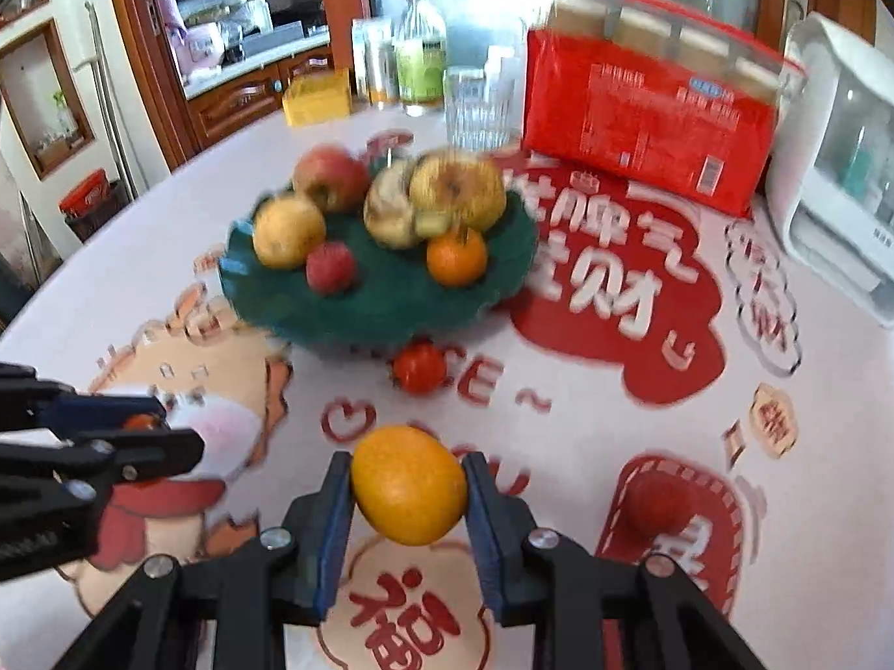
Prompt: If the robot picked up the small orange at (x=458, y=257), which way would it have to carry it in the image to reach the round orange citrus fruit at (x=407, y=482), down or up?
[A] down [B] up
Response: A

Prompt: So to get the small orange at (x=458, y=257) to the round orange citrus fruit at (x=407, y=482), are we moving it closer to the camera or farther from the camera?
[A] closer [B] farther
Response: A

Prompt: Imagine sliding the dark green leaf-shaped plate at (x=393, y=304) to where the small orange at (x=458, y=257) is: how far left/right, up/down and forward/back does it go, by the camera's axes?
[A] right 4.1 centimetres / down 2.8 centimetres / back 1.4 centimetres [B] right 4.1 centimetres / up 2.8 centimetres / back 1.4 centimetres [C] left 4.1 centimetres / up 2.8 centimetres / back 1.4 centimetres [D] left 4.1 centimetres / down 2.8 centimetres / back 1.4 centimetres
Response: B

